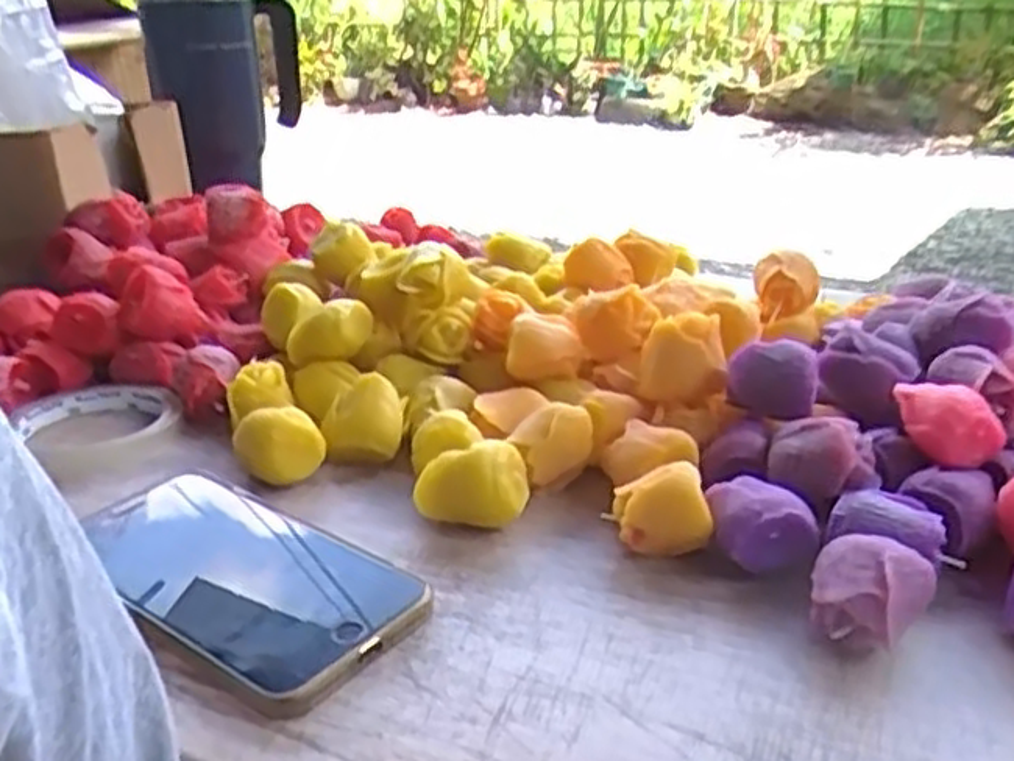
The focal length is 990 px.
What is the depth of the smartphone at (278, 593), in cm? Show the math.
Edges: (85, 517), (370, 661)
Actual size parallel to the image plane: about 12.9 cm
Size in pixels = sqrt((370 - 85)^2 + (661 - 517)^2) = 319 px
Distance from the camera = focal length * actual size / size in pixels = 990 * 12.9 / 319 = 40.0 cm
